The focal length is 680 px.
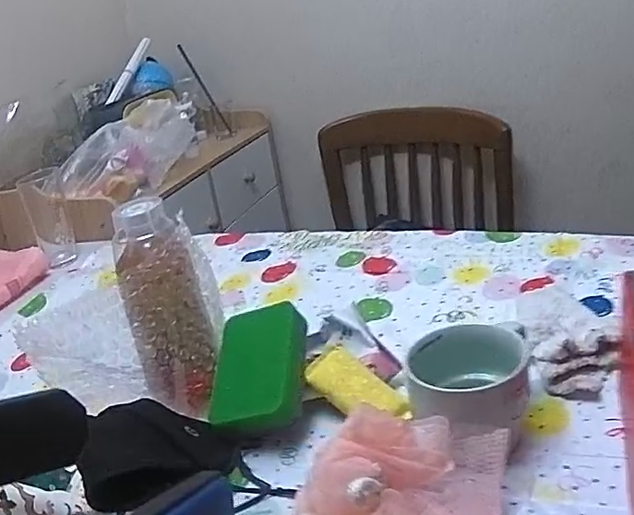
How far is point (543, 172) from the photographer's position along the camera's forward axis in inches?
55.85

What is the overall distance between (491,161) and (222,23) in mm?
695

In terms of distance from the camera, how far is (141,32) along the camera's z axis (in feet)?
5.266

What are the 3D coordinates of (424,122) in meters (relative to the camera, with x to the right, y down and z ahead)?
(0.221, -0.286, 1.423)

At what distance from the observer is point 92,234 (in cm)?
110.6

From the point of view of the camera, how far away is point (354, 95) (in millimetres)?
1500

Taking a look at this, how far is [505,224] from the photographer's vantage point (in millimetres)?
1385

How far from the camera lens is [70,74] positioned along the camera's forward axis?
1432mm

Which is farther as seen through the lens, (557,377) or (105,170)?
(105,170)

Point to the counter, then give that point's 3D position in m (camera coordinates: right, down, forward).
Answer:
(472, 263), at (0.174, 0.006, 0.763)

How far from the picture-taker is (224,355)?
55.8 cm

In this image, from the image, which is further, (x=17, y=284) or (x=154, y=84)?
(x=154, y=84)

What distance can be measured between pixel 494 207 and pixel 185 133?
653mm

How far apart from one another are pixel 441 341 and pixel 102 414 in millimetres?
267

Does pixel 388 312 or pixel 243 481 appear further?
pixel 388 312

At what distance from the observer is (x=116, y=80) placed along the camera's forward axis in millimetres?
1581

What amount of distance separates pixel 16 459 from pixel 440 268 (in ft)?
2.148

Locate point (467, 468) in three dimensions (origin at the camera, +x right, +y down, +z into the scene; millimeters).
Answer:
(88, 126, 390)
